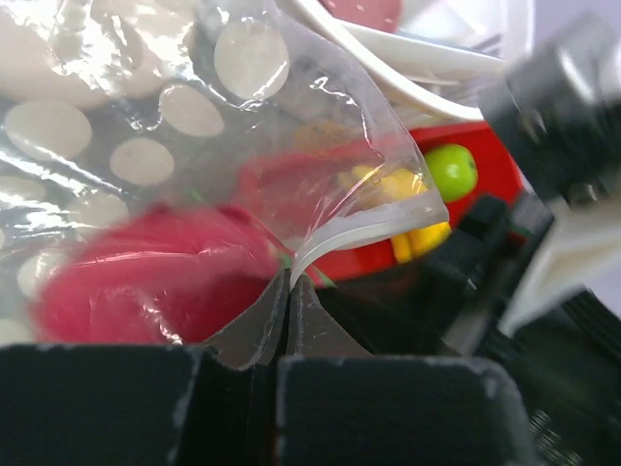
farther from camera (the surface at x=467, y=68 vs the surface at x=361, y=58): the surface at x=467, y=68
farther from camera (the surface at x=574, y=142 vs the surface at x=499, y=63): the surface at x=499, y=63
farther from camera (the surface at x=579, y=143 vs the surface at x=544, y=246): the surface at x=544, y=246
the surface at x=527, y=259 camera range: 13 centimeters
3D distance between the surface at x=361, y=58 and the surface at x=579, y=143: 23 centimeters
